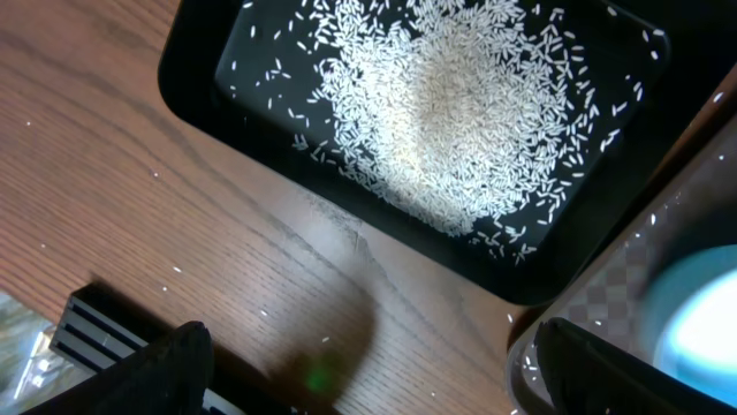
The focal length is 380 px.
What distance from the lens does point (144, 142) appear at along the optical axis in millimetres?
271

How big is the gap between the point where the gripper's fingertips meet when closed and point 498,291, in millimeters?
151

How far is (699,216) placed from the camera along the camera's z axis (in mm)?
229

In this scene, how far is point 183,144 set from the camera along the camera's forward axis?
10.54 inches

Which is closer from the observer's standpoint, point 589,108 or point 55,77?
point 589,108

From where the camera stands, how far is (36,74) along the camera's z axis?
0.890 ft

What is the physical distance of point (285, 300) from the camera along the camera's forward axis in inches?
11.19

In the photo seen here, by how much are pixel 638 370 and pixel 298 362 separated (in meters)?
0.268

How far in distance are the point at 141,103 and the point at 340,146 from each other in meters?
0.148

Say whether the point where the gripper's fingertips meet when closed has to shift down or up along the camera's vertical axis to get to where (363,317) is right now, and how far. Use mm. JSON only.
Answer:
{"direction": "down", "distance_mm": 48}

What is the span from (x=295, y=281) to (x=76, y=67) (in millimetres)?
221

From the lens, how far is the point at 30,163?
0.288 metres

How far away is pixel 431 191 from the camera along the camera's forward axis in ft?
0.813

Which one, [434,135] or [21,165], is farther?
[21,165]

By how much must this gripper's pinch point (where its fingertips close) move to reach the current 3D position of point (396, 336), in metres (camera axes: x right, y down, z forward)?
(0.020, 0.062, 0.184)

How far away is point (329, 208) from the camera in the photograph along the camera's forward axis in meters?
0.264

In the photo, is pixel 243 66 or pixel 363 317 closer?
pixel 243 66

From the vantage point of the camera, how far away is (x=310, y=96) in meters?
0.247

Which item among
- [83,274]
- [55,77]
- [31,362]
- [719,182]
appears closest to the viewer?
[719,182]

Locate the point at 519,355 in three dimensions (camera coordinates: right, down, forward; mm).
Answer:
(105, 105, 264)

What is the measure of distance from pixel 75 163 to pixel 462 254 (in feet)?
0.971

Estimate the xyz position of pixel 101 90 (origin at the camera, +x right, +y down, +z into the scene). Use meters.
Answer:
(-0.194, -0.085, 0.267)

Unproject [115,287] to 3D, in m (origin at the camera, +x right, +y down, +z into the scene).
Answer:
(-0.209, 0.065, 0.302)

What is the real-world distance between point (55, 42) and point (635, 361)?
36.7 cm

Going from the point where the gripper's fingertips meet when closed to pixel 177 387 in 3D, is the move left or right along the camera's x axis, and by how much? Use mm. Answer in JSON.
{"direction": "left", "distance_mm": 41}

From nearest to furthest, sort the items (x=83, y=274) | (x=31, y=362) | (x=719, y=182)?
1. (x=719, y=182)
2. (x=83, y=274)
3. (x=31, y=362)

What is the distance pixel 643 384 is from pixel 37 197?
39.0cm
